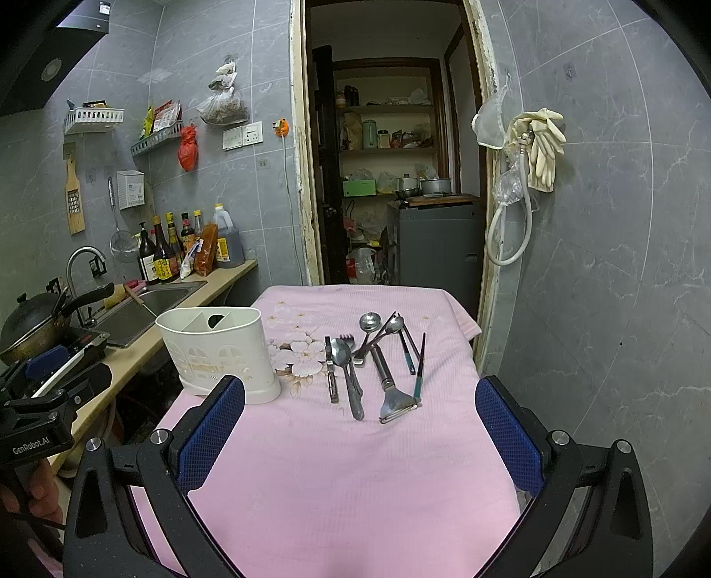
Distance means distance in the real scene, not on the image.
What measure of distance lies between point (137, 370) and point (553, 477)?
646mm

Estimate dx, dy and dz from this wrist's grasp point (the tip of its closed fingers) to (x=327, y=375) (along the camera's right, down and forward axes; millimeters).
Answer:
(-47, 81, 288)

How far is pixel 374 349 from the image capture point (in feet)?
1.497

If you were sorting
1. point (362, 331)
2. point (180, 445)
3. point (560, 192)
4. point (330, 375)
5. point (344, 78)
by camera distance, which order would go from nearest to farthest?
point (180, 445), point (330, 375), point (362, 331), point (560, 192), point (344, 78)

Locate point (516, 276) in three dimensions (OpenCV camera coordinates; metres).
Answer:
(0.632, -0.094, 0.960)

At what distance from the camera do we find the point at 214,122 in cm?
74.7

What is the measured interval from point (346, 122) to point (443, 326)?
1970 mm

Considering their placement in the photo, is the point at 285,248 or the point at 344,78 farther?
the point at 344,78

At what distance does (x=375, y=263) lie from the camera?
1975 millimetres

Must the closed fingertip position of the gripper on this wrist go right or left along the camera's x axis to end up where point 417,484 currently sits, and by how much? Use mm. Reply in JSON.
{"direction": "right", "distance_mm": 63}

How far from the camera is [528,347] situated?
0.886 meters

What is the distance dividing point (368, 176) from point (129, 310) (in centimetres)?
187.3

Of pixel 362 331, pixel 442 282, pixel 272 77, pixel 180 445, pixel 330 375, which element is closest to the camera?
pixel 180 445

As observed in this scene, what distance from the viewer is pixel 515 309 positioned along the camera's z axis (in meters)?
1.002

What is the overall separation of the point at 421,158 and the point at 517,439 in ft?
7.548

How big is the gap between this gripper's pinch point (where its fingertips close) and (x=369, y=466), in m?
0.202

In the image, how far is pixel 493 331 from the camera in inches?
42.74

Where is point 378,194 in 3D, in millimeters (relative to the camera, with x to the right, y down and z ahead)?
(164, -815, 1995)

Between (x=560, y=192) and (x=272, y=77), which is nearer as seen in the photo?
(x=560, y=192)

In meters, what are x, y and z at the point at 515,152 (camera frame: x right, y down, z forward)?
(0.502, -0.469, 0.670)

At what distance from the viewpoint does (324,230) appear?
113.1 cm

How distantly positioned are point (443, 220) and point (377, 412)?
3.752 feet

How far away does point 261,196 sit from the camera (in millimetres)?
933

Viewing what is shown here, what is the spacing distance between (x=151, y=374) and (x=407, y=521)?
83.0cm

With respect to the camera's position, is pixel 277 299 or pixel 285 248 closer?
pixel 277 299

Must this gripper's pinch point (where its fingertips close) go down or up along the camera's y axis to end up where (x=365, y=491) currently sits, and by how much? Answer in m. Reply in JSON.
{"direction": "down", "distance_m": 0.163}

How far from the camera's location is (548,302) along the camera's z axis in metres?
0.748
